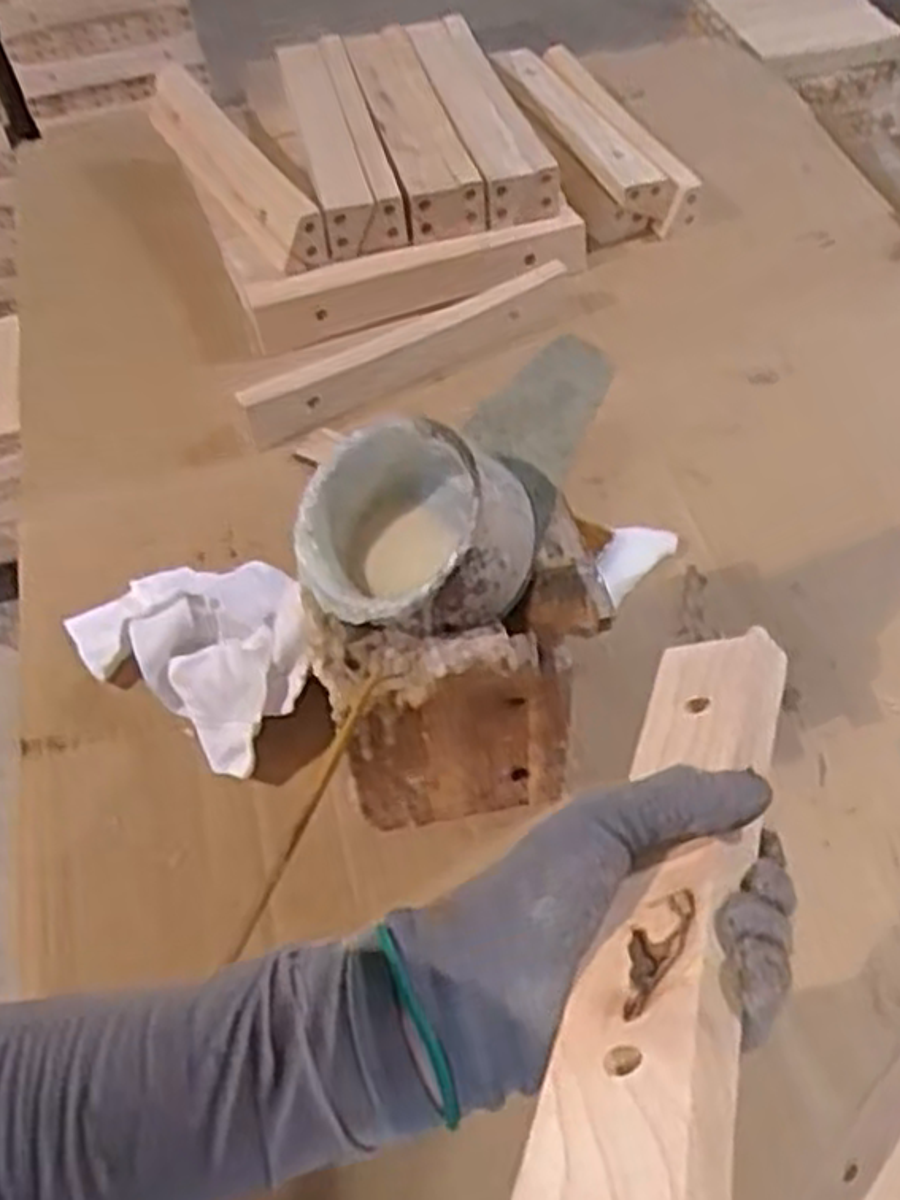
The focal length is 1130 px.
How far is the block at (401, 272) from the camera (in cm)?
80.0
